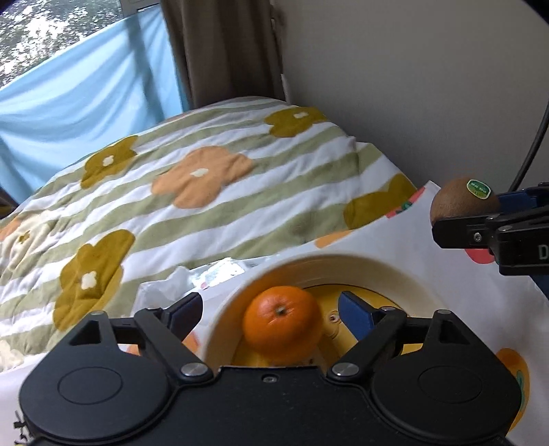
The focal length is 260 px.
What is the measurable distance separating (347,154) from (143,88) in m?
1.114

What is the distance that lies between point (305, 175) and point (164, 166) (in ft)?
1.434

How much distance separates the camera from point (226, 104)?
100.0cm

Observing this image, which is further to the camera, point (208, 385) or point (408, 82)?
point (408, 82)

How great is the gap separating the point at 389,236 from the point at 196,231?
1.334 ft

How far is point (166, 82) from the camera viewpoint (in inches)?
43.30

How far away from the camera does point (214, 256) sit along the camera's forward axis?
499mm

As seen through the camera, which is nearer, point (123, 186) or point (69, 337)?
point (69, 337)

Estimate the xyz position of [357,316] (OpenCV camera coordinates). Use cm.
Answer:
(4.4, 4.0, 12.0)

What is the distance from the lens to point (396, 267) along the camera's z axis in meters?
0.195

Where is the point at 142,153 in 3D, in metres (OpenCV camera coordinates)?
(-0.461, -0.305, 0.807)

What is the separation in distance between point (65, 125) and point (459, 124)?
166.3 centimetres

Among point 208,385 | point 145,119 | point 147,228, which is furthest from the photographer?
point 145,119

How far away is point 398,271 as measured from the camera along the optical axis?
193 millimetres

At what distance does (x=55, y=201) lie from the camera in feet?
2.364

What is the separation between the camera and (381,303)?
203 mm

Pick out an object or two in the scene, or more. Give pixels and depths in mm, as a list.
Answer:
- kiwi (462, 202): 124 mm
- cream bowl (343, 262): 211 mm

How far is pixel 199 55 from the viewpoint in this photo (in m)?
0.941
